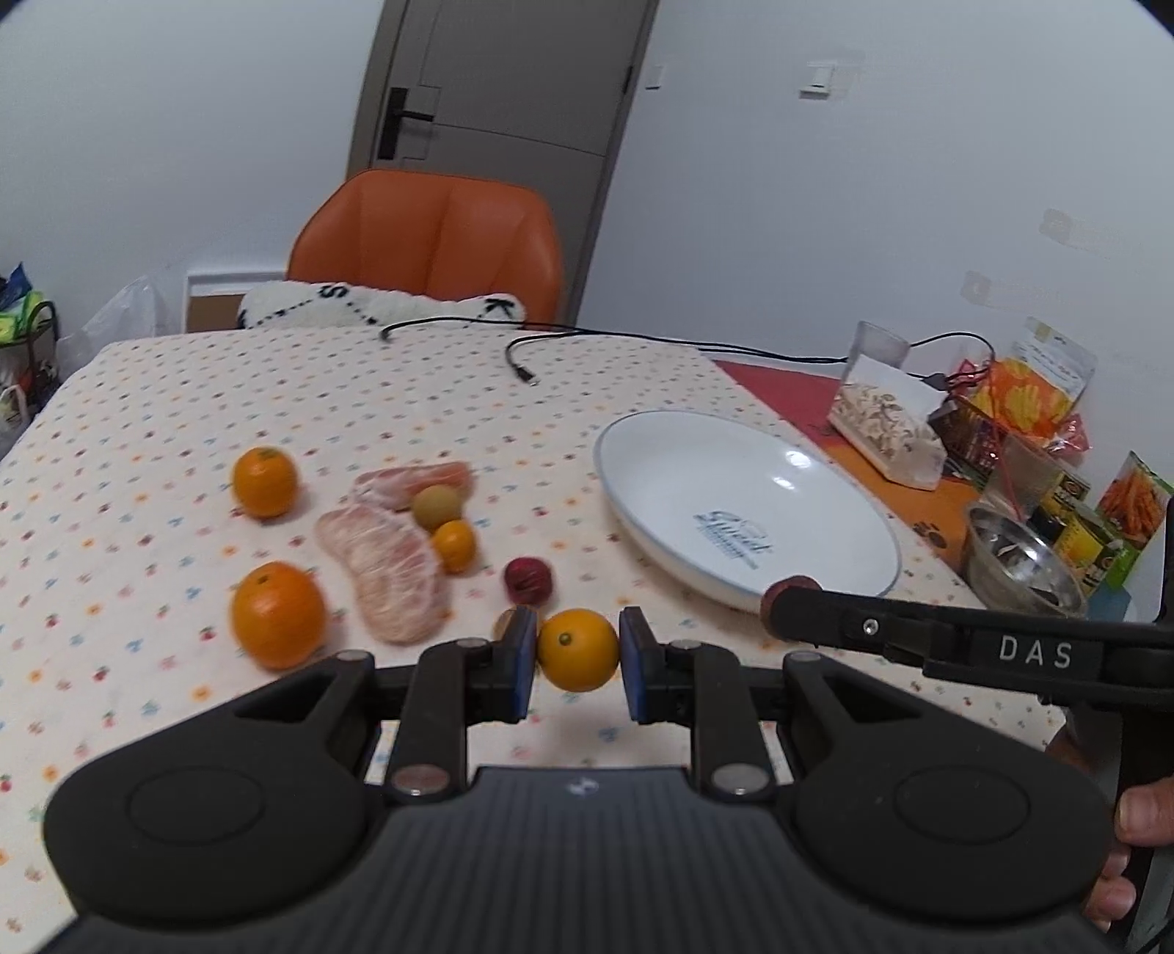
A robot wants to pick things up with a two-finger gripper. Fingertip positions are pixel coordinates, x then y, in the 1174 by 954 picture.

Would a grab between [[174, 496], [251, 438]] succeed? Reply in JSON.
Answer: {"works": false, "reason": "misses"}

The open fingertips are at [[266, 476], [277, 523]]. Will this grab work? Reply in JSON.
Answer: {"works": true}

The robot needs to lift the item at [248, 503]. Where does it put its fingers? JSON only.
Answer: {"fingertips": [[218, 505], [316, 493]]}

